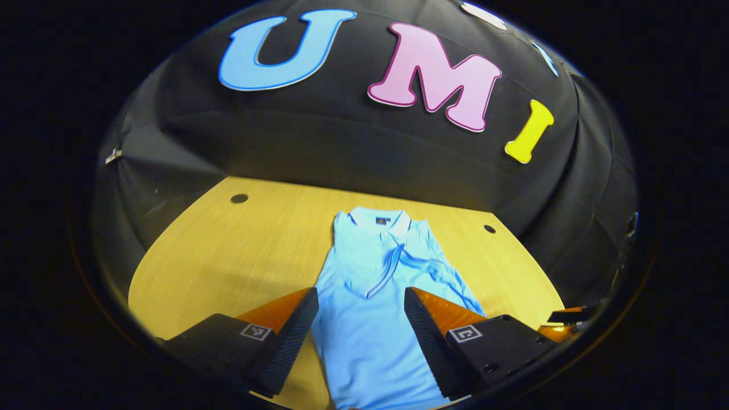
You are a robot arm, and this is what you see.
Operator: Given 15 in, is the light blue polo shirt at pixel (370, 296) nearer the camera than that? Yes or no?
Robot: Yes.
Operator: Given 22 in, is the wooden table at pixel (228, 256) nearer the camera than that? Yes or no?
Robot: Yes.
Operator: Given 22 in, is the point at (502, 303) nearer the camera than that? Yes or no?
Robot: Yes.
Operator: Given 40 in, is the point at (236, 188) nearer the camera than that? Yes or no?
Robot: Yes.
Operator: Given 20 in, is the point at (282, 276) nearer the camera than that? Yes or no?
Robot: Yes.
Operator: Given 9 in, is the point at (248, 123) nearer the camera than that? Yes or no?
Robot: No.
